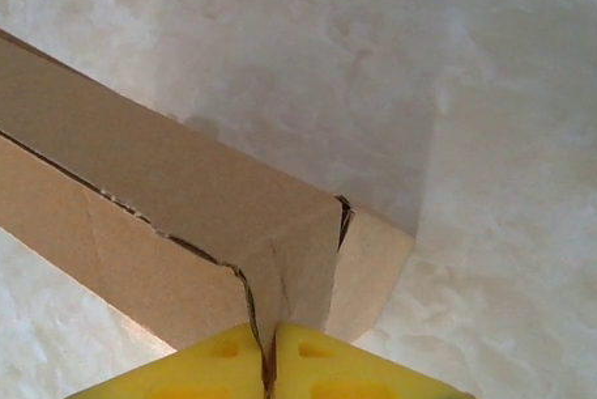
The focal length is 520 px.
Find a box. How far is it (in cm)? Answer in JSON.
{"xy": [64, 138], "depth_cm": 11.0}
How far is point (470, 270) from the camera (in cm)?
24.1
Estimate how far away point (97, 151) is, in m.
0.110
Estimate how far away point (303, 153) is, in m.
0.281
